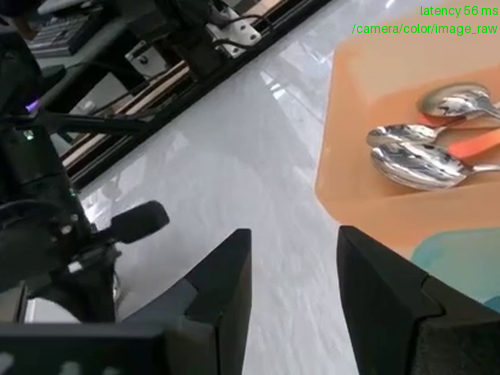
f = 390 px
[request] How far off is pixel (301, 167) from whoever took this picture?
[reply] 38.3 cm
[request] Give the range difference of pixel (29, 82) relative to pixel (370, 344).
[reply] 22.8 cm
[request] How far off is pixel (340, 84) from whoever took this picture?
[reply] 33.2 cm
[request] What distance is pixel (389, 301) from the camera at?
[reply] 7.5 cm
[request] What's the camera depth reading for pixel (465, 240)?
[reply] 21.0 cm
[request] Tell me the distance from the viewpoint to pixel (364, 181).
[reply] 32.5 cm
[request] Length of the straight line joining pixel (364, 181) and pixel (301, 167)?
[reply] 7.5 cm
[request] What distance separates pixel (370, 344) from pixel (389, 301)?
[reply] 1.6 cm
